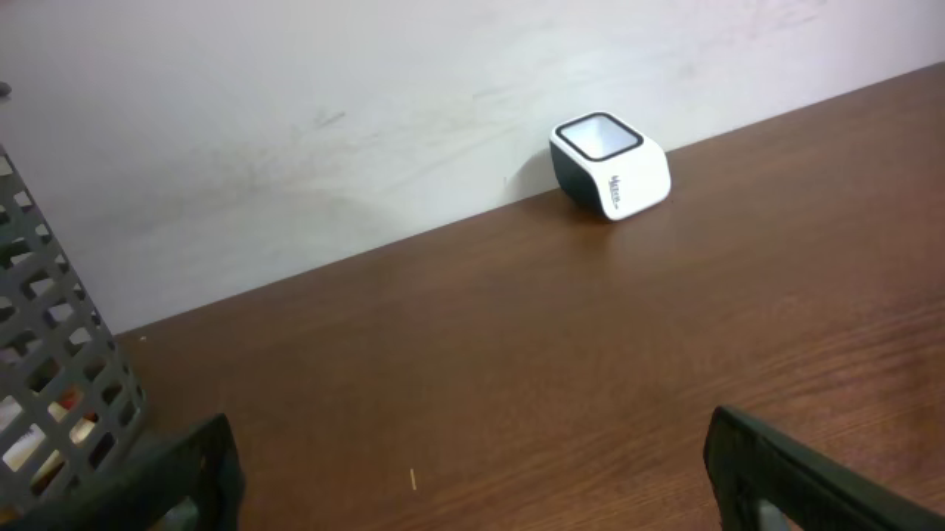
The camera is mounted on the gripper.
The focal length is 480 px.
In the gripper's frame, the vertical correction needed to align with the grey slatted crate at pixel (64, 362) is 0.12m down.
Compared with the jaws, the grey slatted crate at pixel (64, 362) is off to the left.
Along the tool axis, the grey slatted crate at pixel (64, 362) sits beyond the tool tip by 0.18m.
